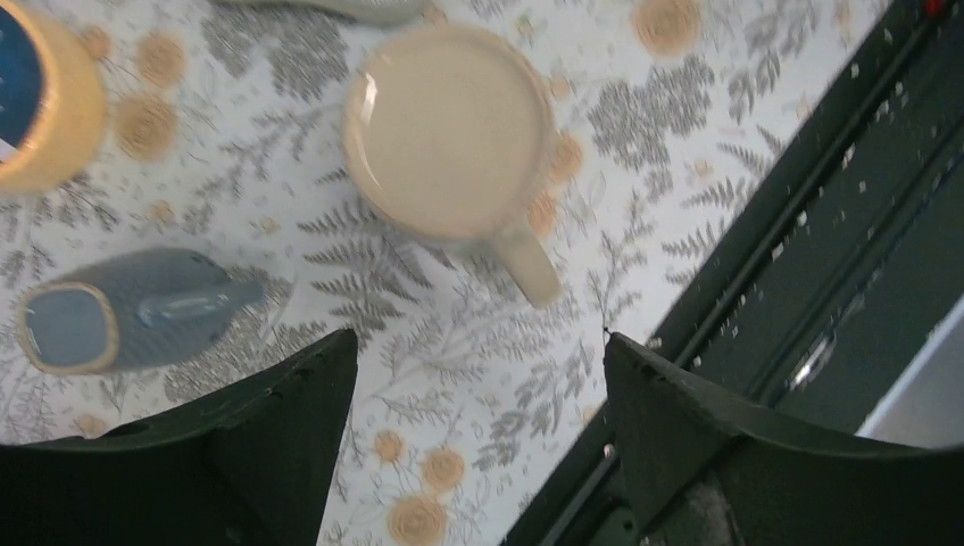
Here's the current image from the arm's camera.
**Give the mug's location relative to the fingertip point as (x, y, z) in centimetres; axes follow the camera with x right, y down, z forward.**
[-0.9, -6.8, 1.4]

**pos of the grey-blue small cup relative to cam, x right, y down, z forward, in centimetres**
[-16.7, 1.6, 22.5]

